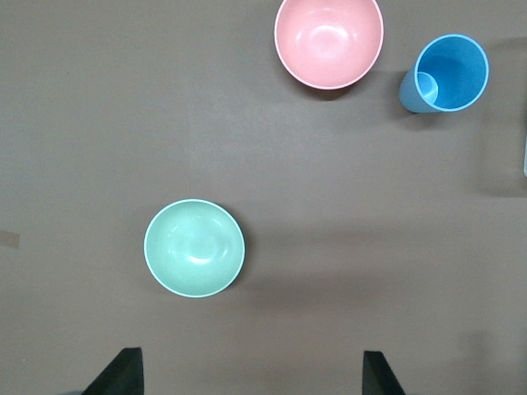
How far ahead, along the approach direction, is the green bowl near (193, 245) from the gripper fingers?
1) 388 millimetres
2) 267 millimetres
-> 1)
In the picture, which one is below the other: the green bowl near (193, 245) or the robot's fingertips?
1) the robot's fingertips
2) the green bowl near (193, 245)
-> 1)
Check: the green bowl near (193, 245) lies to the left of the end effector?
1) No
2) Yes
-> 2)
